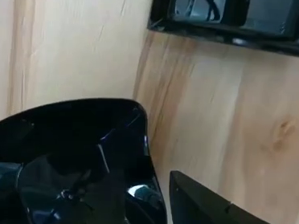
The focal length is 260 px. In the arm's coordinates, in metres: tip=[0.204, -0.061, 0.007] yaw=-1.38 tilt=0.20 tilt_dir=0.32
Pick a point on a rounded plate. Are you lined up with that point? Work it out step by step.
Rounded plate: pixel (36, 169)
Going straight down, the gripper lands at: (150, 180)
Offset right in the picture ≈ -0.045 m
Offset up in the picture ≈ 0.007 m
Picture right, in the arm's axes = (cos(yaw), sin(yaw)) = (cos(-1.38), sin(-1.38)) = (0.190, -0.982)
Picture up, in the arm's axes = (-sin(yaw), cos(yaw)) = (0.982, 0.190)
Move = offset right × picture right + offset up × picture up = -0.045 × (0.190, -0.982) + 0.007 × (0.982, 0.190) = (-0.002, 0.046) m
Goal = tip + move = (0.204, -0.061) + (-0.002, 0.046) = (0.202, -0.015) m
Distance to move = √((-0.002)² + 0.046²) = 0.046 m
Lined up (within 0.02 m)? 0.046 ≥ 0.02, so no
